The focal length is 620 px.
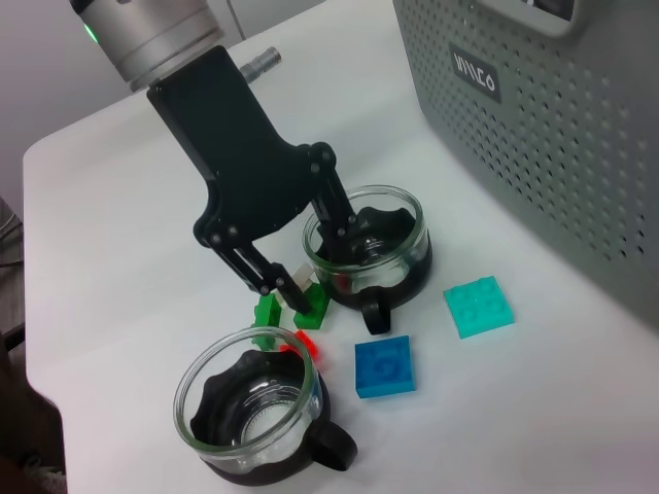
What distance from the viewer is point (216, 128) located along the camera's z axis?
30.9cm

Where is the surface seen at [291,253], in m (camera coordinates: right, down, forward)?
(-0.033, 0.003, 0.462)

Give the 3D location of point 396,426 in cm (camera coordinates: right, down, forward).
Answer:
(3.3, 9.5, 33.4)

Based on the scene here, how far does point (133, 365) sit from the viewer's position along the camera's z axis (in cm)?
42.7

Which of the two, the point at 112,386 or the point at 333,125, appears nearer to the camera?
the point at 112,386

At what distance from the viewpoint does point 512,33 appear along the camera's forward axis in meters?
0.303

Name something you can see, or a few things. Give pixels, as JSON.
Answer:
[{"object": "glass teacup", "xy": [366, 247]}]

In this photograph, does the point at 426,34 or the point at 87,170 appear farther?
the point at 87,170

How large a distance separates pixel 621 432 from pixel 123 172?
50.7 centimetres

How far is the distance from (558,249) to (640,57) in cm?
16.0

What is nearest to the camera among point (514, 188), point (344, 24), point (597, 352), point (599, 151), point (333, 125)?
point (599, 151)

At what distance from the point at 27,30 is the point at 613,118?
729mm

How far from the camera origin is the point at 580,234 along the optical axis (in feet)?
1.095

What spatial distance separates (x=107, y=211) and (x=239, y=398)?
11.73 inches

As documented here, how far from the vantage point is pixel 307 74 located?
2.163 feet

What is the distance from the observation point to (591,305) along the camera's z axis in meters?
0.352

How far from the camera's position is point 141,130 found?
0.683 m

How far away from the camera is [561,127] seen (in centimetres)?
30.0
